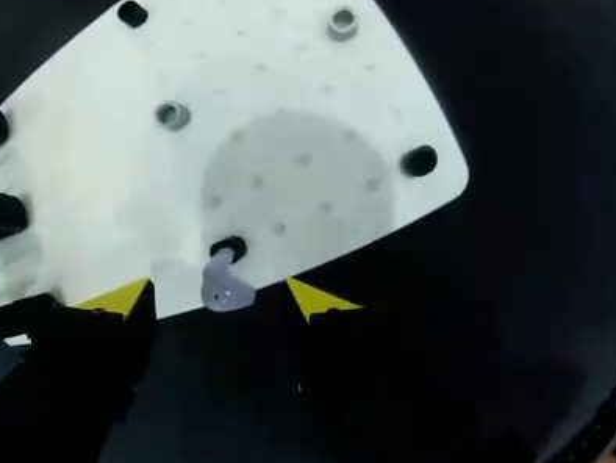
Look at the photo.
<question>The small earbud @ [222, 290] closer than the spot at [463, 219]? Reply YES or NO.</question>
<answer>YES</answer>
